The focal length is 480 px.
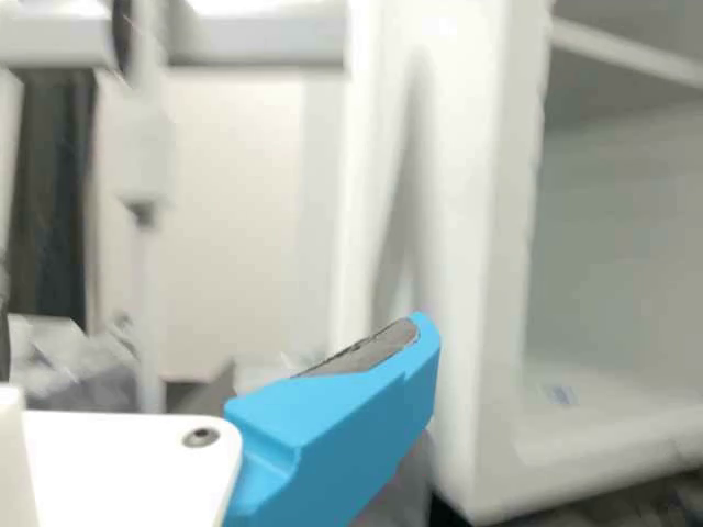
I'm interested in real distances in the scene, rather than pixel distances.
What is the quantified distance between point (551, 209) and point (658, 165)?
13.4 centimetres

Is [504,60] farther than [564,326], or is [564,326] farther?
[564,326]

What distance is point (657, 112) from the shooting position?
45.2cm

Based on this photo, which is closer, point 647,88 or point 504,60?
point 504,60

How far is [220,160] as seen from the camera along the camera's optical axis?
1140 millimetres

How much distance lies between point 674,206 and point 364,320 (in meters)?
0.372

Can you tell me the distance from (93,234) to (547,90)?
104.5 centimetres

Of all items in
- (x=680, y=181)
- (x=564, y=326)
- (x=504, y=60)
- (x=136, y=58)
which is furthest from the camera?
(x=564, y=326)

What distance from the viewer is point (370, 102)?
305 mm

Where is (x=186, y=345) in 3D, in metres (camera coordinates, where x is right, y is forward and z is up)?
(-0.413, 1.171, -0.200)

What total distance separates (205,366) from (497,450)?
3.256ft

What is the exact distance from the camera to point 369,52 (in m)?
0.311

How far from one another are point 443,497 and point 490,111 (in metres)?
0.248

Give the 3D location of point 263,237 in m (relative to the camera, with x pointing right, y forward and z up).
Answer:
(-0.223, 1.148, 0.062)

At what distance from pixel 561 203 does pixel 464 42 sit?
350 mm

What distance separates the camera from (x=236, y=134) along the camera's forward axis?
1132 mm

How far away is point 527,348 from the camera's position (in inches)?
24.28

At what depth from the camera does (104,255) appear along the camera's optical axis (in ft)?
3.692

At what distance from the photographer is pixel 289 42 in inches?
12.67

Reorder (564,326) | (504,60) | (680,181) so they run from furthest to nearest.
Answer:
(564,326) → (680,181) → (504,60)

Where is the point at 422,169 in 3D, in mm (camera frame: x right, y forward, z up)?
(48, 343, 67)

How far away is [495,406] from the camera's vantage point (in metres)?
0.293
